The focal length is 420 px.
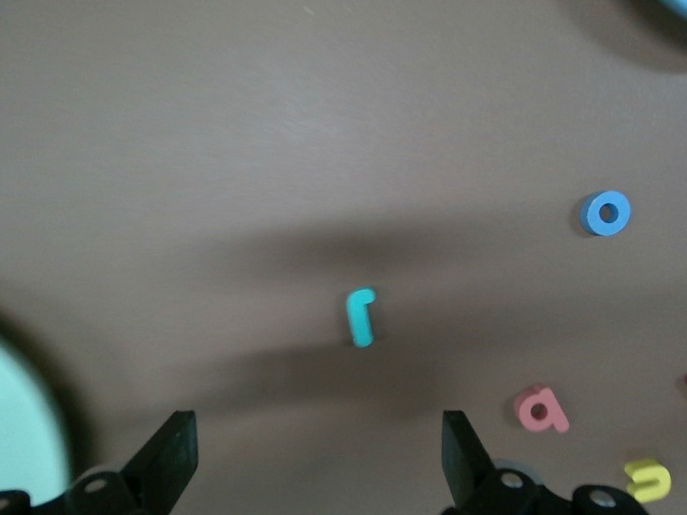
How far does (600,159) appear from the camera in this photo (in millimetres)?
230

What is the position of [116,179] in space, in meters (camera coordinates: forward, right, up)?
(0.217, -0.121, 0.043)

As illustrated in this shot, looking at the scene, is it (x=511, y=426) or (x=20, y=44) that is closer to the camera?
(x=20, y=44)

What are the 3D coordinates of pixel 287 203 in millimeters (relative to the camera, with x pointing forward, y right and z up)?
(224, -32, 32)

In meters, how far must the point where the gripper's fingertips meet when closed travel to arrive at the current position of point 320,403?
0.08

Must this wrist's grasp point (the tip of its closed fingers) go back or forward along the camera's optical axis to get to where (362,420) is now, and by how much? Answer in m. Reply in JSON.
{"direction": "forward", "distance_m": 0.083}

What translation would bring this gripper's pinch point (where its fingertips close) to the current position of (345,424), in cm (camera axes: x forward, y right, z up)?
(8.2, 0.9, -3.4)

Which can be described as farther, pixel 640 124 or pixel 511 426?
pixel 511 426

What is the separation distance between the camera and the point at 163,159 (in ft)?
0.71

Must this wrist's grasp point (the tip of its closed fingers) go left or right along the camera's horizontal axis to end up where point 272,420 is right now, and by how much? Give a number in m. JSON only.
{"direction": "left", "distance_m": 0.034}

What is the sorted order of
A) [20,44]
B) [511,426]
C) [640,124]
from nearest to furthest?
[20,44]
[640,124]
[511,426]

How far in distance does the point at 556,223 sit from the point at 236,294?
0.18 meters

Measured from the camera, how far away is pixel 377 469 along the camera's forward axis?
0.829 feet

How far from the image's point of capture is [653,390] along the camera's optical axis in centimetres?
25.5

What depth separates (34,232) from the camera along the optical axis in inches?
8.61

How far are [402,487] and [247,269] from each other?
0.538 ft

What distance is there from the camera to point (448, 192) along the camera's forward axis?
0.23 meters

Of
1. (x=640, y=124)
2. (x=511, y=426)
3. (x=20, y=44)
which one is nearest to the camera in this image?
(x=20, y=44)

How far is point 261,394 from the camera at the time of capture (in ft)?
0.79

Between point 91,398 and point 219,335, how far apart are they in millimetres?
82

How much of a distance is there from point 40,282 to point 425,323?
0.699 feet

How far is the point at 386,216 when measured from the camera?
0.749 feet

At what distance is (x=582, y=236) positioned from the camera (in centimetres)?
23.7

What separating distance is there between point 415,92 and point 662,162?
146 mm

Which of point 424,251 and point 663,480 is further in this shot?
point 663,480

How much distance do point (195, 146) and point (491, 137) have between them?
0.516 ft

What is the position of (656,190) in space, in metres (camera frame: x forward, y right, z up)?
(0.235, 0.176, 0.041)
